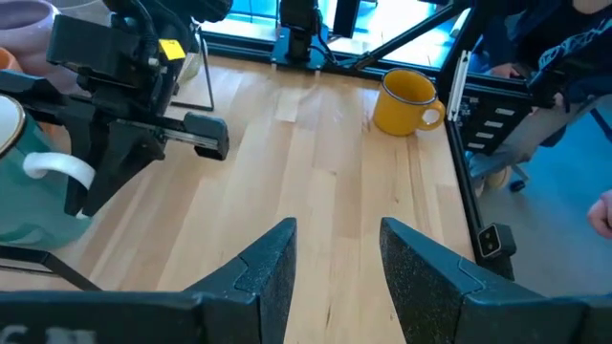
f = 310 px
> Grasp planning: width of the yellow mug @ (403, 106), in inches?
5.4 inches
